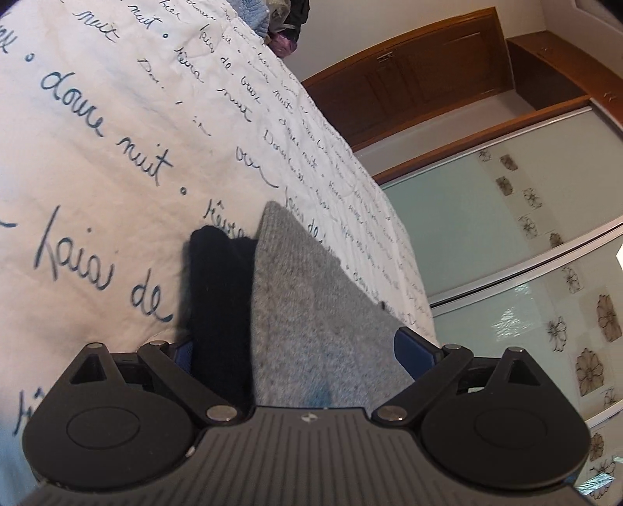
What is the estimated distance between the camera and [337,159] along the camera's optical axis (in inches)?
17.91

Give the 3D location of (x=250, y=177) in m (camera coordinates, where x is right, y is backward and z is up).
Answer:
(-0.044, -0.217, 0.066)

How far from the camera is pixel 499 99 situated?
1976 mm

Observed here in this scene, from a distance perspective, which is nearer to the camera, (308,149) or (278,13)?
(308,149)

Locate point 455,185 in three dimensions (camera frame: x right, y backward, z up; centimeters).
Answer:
(78.2, -136.5, 40.6)

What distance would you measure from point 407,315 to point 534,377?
47.1cm

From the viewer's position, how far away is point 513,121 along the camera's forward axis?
4.033 ft

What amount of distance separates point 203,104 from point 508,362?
9.56 inches

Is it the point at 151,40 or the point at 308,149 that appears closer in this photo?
the point at 151,40

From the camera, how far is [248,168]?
0.714 ft

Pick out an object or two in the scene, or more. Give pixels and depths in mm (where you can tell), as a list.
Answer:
- black garment (218,295): 139 mm
- grey garment (311,311)

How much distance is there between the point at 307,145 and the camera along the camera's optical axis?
0.360 m

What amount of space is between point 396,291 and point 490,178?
1196mm

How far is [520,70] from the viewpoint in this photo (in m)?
1.619

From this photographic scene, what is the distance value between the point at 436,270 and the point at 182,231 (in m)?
1.282

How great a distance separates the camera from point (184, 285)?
13.6cm

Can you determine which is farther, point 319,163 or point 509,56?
point 509,56

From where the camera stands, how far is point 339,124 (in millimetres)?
2356
